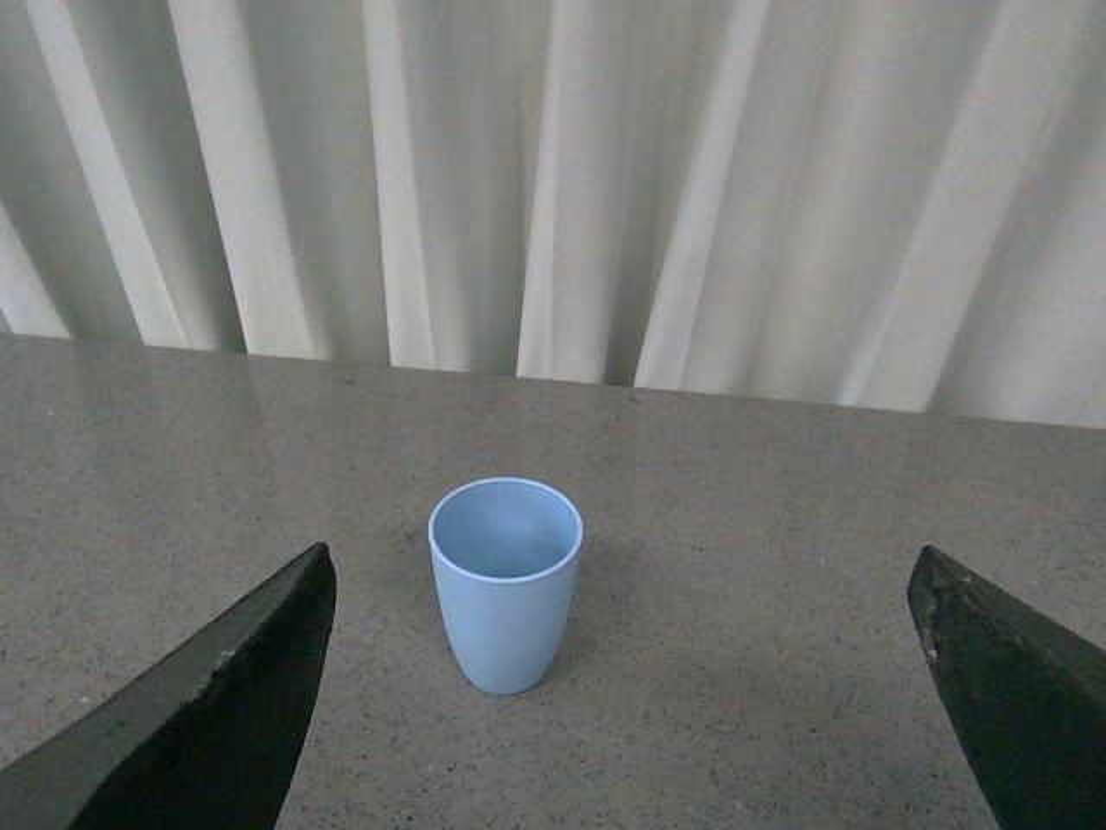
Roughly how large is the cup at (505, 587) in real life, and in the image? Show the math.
True span: about 11.6 cm
Edge pixels: (505, 478), (505, 692)
Span in the image = 692 - 478 = 214 px
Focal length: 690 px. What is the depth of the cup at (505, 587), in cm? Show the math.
Distance from the camera = focal length * true span / span in the image = 690 * 11.6 / 214 = 37.4 cm
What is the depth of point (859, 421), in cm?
65.0
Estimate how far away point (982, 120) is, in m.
0.507
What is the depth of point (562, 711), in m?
0.375
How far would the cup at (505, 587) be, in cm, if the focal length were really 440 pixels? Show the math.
Distance from the camera = focal length * true span / span in the image = 440 * 11.6 / 214 = 23.9 cm
